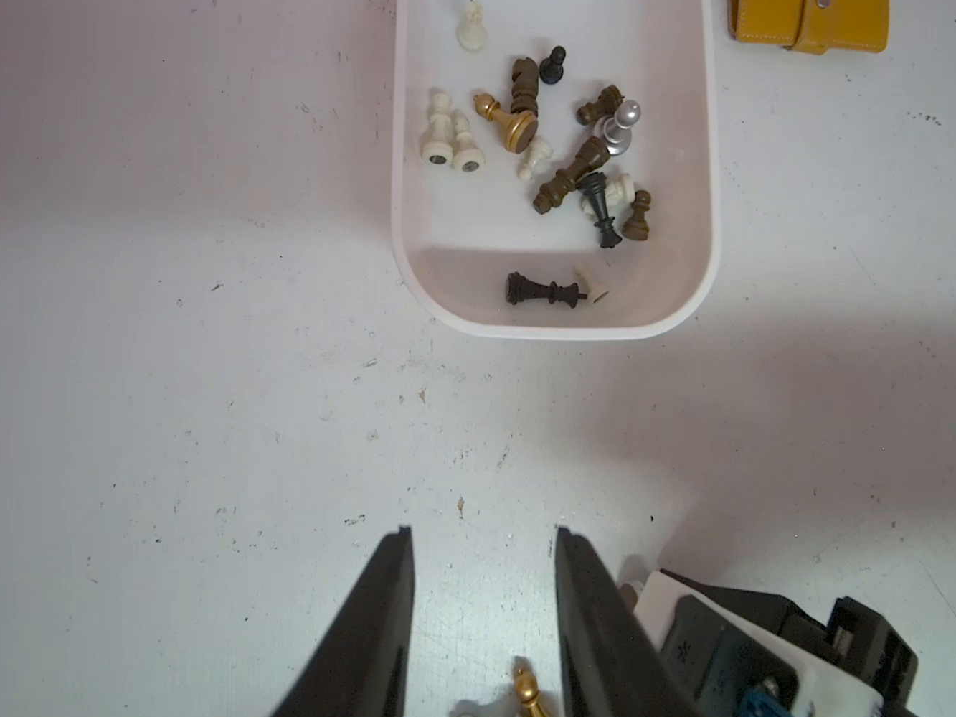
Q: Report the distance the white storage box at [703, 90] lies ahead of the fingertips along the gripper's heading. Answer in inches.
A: 8.4 in
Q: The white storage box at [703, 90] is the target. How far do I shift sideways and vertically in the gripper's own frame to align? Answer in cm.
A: 12.0 cm right and 6.1 cm up
